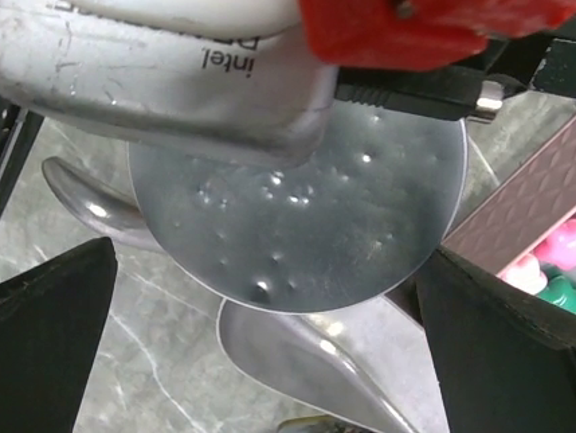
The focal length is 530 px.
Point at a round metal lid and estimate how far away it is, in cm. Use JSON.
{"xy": [318, 237], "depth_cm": 13.6}
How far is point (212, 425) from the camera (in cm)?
33.3
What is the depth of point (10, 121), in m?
0.261
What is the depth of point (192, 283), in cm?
28.5
